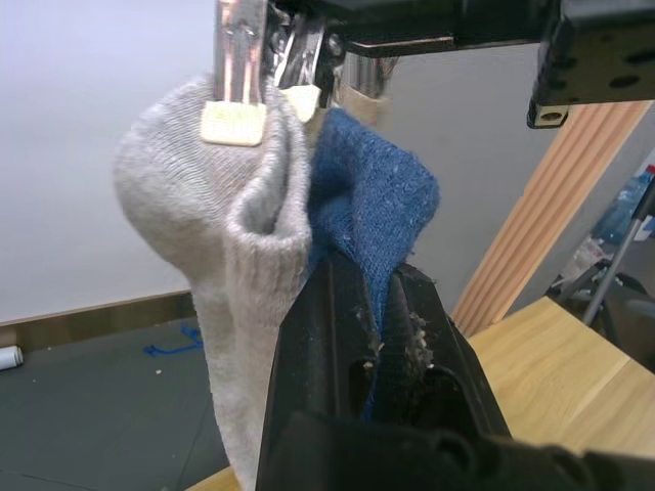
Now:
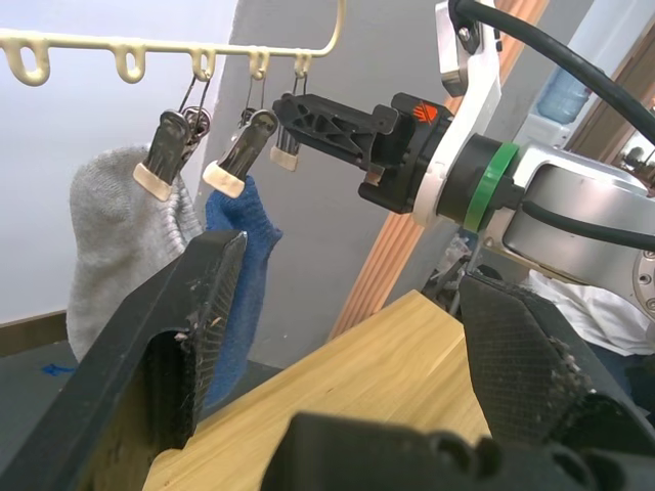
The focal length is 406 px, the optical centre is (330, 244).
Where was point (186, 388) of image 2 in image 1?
on the gripper
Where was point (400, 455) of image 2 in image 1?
on the gripper
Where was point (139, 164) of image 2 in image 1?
moved
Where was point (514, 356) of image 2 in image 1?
on the gripper
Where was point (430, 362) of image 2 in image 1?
[574, 400]
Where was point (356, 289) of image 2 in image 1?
[468, 292]
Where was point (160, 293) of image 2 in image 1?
on the gripper
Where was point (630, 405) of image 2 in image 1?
on the gripper
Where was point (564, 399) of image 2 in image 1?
on the gripper
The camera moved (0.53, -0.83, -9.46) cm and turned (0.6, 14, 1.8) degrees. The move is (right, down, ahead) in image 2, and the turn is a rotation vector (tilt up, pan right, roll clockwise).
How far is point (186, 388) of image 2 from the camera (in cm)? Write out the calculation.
In image 1: it moves with the camera, so can't triangulate
Depth ≈ 6.7 cm
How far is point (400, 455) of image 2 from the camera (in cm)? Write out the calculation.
In image 1: it moves with the camera, so can't triangulate
Depth ≈ 5.1 cm
